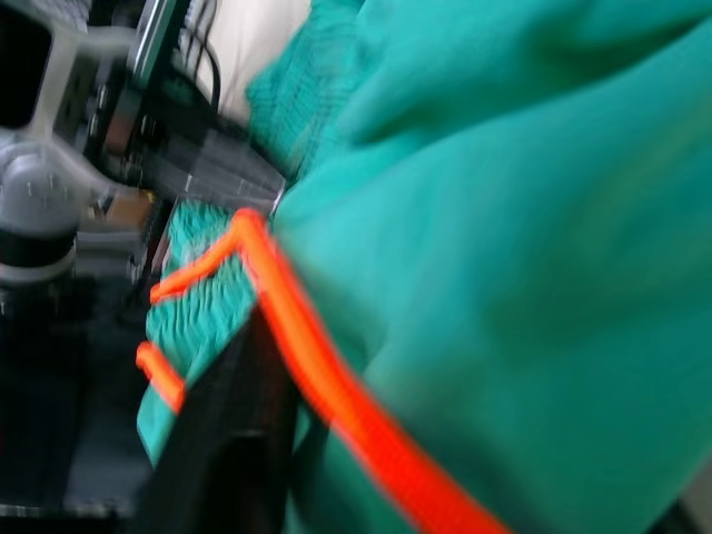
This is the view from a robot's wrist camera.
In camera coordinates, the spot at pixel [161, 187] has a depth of 6.0 in.
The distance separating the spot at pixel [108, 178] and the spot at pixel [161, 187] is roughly 1.0 in.
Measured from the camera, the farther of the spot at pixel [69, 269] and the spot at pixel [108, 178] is the spot at pixel [69, 269].
